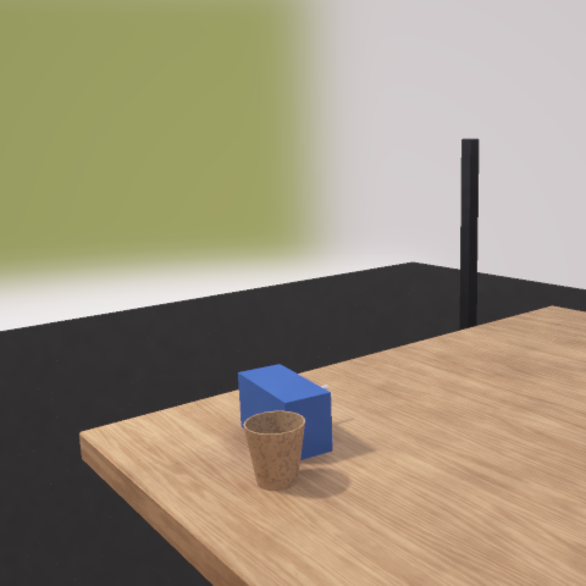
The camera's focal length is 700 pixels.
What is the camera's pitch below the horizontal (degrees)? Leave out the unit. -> 12
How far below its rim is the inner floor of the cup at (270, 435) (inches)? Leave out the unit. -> 2
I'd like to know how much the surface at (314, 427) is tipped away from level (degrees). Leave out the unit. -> 90
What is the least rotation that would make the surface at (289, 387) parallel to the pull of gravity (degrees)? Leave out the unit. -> 90
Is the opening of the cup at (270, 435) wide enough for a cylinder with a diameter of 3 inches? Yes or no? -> no
